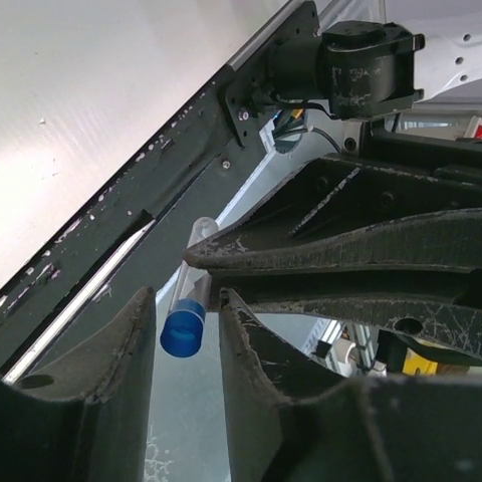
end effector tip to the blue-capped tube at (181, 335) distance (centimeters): 2.3
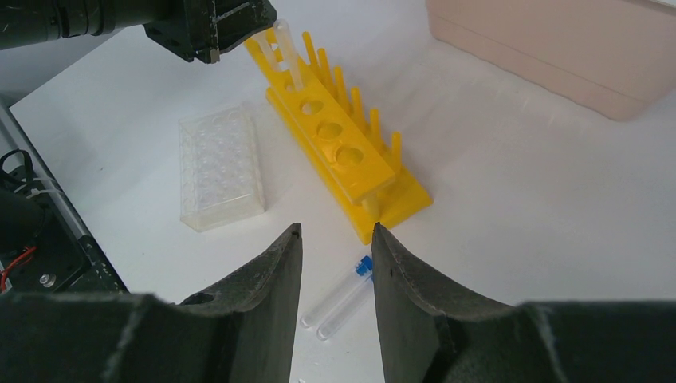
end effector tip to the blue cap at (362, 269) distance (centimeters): 16.9
